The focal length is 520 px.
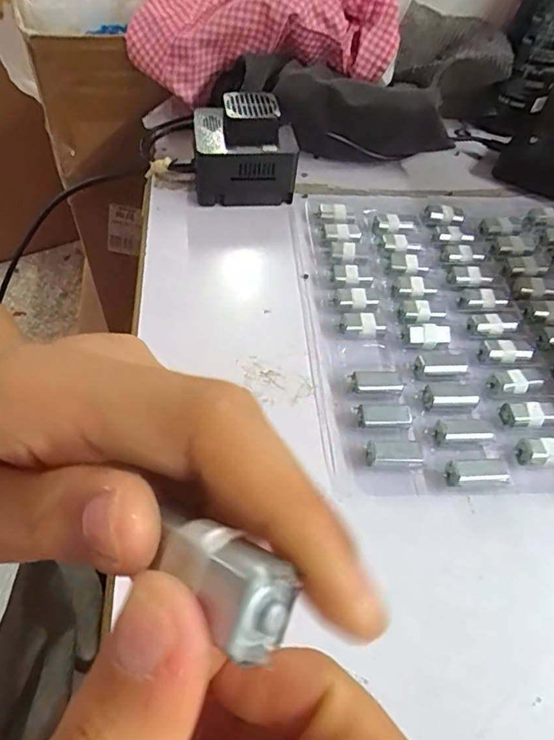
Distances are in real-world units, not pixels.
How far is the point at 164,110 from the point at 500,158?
312mm

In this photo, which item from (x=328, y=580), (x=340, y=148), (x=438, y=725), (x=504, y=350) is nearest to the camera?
(x=328, y=580)

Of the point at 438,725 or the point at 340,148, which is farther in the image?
the point at 340,148

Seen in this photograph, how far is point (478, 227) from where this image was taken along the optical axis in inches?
16.33

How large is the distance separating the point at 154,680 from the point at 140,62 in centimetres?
51.6

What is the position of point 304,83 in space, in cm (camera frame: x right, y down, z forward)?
(2.1, -23.2, 43.9)

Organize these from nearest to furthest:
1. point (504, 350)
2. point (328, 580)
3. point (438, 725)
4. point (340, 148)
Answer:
point (328, 580)
point (438, 725)
point (504, 350)
point (340, 148)

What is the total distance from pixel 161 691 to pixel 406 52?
589mm

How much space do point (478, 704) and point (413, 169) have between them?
426 mm

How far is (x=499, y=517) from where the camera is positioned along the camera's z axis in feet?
0.88

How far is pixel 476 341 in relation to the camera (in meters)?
0.34

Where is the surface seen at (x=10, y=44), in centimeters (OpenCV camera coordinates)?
(-36.3, -43.8, 70.1)

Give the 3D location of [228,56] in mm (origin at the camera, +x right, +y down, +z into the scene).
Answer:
(-44, -270, 463)

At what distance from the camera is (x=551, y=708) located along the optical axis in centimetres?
22.1

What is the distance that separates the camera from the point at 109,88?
48.0cm

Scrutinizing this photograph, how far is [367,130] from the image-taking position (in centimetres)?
44.4

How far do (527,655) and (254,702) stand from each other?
200 mm

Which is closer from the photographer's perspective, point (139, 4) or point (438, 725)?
point (438, 725)

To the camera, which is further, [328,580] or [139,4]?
[139,4]

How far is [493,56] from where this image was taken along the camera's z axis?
1.587 feet

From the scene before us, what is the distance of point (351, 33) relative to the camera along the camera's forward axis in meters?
0.47

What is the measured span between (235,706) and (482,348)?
294 millimetres

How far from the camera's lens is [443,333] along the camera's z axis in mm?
337
